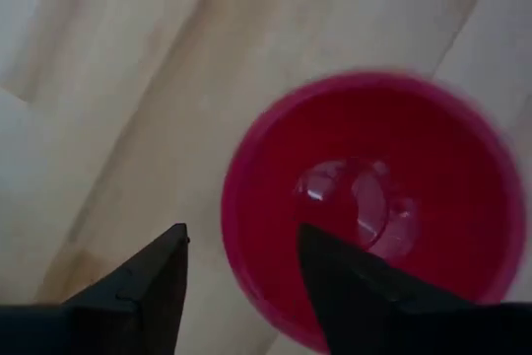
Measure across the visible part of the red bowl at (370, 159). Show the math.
Physical span ~ 12.4 cm
Edges: (224, 242), (512, 161)
Span in pixels = sqrt((512 - 224)**2 + (242 - 161)**2) = 299 px
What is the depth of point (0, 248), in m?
0.212
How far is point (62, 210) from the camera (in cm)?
20.7
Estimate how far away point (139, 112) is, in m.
0.200
